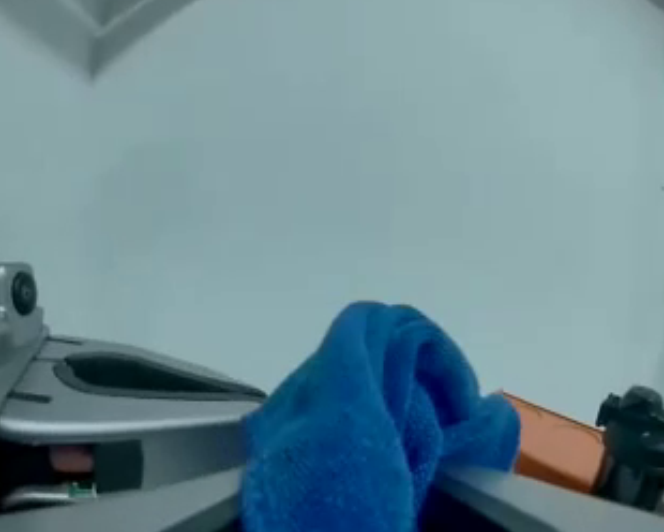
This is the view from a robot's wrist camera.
Between point (146,372) and point (647,425), the one that lies farther from the camera is point (647,425).
The estimated depth of point (577,99) from the camera is 1037 millimeters.
The segment joining point (577,99) and point (643,370) has a length of 1344 millimeters.
In camera coordinates, point (611,93) has a depth of 1068 millimeters.
The camera depth at point (189,434) is 94 millimeters.
Of point (643,370) and point (645,494), the one nearer the lens is point (645,494).
The real-world distance between point (611,93) and point (647,425) is approximately 1588 millimeters.
